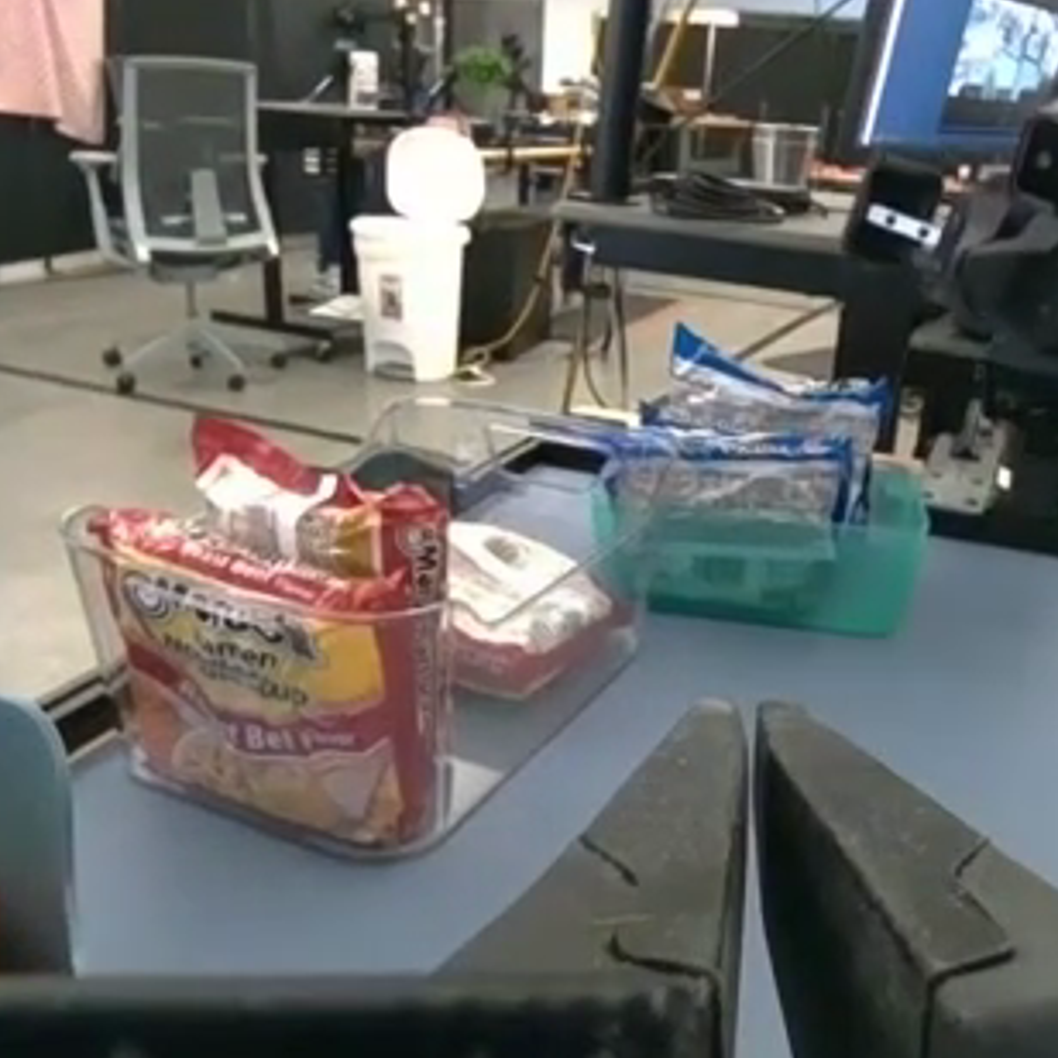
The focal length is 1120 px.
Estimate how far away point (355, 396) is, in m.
3.967
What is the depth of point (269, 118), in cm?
407.9
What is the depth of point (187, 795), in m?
0.432
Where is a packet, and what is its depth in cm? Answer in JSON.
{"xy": [283, 699], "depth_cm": 38.7}
